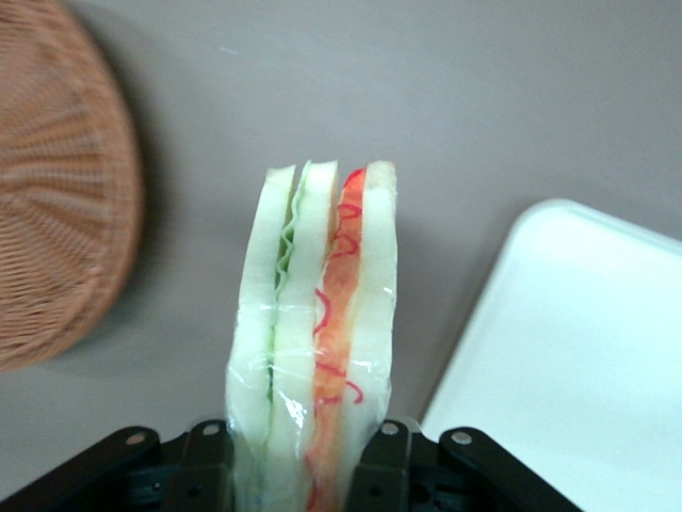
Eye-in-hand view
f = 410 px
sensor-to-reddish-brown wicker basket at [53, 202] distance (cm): 31
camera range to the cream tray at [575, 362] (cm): 33
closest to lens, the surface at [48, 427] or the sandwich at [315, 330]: sandwich at [315, 330]
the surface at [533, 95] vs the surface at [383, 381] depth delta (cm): 18
